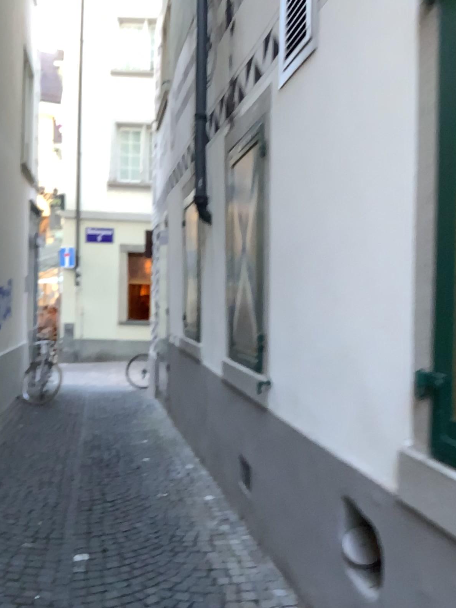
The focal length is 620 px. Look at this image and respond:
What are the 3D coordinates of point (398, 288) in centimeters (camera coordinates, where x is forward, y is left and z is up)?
(198, -55, 5)

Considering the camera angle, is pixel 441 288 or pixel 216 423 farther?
pixel 216 423

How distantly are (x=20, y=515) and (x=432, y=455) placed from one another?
10.2ft

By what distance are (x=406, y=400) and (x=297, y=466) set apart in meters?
1.17

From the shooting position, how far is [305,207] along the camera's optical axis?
114 inches

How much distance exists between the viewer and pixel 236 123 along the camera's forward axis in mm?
4259

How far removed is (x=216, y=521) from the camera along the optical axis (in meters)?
3.91

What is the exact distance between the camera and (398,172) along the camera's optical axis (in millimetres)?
1982

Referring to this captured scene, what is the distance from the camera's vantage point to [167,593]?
2.94m

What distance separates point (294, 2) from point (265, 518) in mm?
2763

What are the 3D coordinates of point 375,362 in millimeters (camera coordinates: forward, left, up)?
(2145, -512, -206)

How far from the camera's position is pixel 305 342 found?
2905 mm

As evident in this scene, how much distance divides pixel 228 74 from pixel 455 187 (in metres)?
3.25

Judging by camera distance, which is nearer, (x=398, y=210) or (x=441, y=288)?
(x=441, y=288)

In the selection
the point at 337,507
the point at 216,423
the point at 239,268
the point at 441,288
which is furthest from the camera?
the point at 216,423

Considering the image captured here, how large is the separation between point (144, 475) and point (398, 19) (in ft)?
12.9

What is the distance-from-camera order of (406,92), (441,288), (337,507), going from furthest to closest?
(337,507) > (406,92) > (441,288)

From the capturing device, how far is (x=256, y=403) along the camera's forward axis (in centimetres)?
375

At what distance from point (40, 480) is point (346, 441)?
10.2 ft

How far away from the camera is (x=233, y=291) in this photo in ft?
14.5

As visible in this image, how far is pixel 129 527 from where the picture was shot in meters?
3.83

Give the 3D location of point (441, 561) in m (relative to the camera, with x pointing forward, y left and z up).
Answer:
(1.67, -0.58, -0.70)

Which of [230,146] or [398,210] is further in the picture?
[230,146]
